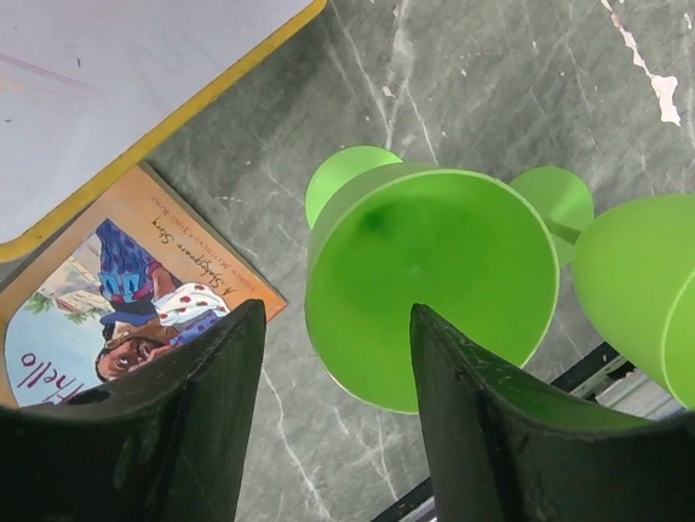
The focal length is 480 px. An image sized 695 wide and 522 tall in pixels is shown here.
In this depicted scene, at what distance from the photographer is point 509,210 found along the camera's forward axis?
0.15 meters

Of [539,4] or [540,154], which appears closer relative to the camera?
[539,4]

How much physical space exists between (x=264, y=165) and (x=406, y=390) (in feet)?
0.58

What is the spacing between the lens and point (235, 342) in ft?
0.40

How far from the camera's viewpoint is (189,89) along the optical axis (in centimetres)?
19.9

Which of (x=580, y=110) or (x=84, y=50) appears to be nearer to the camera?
(x=84, y=50)

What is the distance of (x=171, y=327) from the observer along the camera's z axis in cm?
31.2

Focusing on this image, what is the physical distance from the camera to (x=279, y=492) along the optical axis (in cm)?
37.0

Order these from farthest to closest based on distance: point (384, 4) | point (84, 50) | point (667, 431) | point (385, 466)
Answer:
point (385, 466), point (384, 4), point (84, 50), point (667, 431)

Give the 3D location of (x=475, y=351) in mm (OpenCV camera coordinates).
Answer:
(30, 21, 113)

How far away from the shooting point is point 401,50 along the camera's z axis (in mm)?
282

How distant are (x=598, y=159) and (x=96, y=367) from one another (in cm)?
36.4

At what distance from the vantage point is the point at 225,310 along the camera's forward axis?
31.4cm

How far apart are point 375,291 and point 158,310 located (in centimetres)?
16.1

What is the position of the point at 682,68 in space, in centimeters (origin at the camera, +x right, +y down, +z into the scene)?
(21.6, -12.4, 30.3)

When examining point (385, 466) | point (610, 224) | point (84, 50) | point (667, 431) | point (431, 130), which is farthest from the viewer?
point (385, 466)

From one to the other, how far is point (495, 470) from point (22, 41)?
20.6cm

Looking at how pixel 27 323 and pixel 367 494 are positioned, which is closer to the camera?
pixel 27 323

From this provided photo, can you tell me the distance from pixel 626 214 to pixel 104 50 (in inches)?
8.94

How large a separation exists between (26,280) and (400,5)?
0.28 metres

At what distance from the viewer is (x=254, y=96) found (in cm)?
28.1

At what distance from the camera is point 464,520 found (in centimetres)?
10.1

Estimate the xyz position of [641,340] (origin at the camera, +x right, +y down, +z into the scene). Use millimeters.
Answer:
(109, 30, 177)
